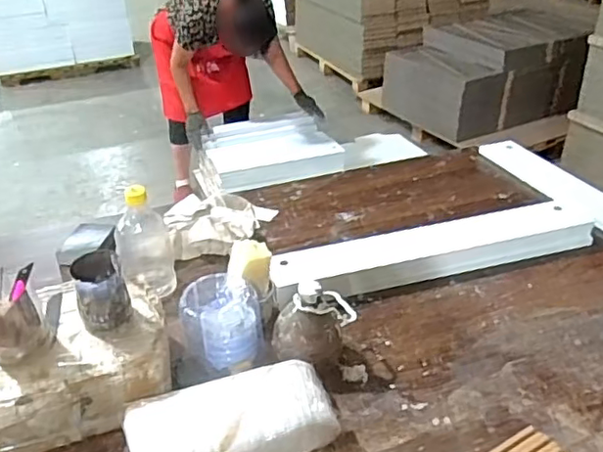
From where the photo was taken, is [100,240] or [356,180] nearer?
[100,240]

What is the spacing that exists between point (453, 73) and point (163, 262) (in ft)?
7.145

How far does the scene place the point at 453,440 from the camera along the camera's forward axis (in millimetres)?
699

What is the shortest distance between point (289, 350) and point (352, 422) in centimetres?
11.4

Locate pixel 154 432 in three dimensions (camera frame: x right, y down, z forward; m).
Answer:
(-0.160, 0.225, 0.649)

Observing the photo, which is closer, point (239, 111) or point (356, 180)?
point (356, 180)

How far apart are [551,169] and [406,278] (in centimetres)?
48.2

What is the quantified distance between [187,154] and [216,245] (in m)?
1.640

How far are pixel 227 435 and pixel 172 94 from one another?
199.9 centimetres

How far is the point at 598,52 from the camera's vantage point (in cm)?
220.8

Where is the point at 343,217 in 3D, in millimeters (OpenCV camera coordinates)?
(76, -15, 1110)

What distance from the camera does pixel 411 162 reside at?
51.10 inches

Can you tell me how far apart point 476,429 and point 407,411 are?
0.079 metres

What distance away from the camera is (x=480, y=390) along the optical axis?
0.759 m

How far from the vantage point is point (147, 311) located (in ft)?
2.462

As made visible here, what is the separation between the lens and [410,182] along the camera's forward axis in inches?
47.35

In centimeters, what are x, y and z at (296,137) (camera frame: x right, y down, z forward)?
(-2.2, -35.2, 240.7)

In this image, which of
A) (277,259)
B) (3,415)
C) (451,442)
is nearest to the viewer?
(3,415)

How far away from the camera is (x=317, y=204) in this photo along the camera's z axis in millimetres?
1148

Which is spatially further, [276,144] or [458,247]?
[276,144]

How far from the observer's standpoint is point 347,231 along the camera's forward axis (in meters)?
1.076

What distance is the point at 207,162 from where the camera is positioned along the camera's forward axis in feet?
7.540

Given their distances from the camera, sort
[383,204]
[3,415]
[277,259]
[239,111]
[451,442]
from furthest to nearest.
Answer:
[239,111] > [383,204] > [277,259] > [451,442] > [3,415]
